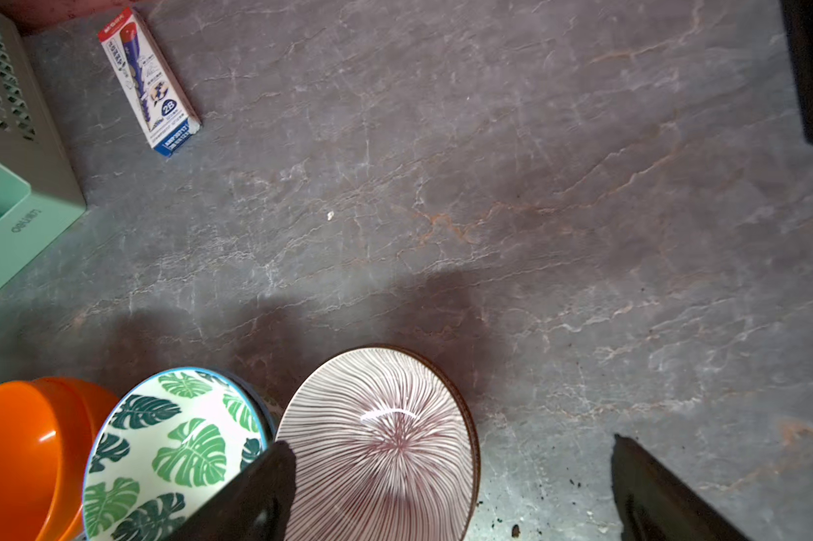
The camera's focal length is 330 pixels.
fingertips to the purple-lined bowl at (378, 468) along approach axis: 0.06 m.
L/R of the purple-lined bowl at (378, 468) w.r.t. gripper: Left.
